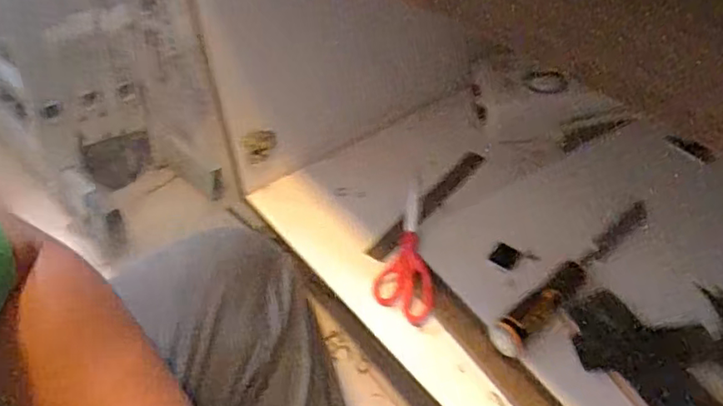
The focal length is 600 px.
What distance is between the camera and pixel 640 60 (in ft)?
2.72

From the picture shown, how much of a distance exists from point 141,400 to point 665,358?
18.27 inches

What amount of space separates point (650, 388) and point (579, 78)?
1.590ft

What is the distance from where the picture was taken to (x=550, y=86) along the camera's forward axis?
89.3 centimetres

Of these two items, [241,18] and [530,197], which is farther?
[241,18]

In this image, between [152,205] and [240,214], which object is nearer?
[240,214]

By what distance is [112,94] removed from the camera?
1050 millimetres

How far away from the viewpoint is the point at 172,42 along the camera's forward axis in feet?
3.07

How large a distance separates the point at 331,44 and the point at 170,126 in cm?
35.9

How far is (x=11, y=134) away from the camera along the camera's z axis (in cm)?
114.9

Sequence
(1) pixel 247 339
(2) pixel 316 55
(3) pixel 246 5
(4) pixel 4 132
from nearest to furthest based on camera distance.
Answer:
1. (1) pixel 247 339
2. (3) pixel 246 5
3. (2) pixel 316 55
4. (4) pixel 4 132

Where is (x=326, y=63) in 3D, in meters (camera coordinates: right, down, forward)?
(-0.057, -0.226, 0.966)

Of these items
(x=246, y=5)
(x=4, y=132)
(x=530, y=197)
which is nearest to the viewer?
(x=530, y=197)

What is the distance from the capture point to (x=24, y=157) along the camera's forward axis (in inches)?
45.48

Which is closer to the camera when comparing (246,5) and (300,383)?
(300,383)

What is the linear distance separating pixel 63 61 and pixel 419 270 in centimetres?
74.2

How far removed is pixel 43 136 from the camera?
1135 mm

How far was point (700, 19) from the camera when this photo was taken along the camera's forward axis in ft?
2.54

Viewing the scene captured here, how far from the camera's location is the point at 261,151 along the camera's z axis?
2.787 ft

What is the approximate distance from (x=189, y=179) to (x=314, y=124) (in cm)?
28.2

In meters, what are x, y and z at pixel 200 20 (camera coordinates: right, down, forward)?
(-0.236, -0.268, 0.875)

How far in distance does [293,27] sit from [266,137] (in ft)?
0.60

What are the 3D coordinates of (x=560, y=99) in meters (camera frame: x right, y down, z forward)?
(0.298, -0.155, 0.893)
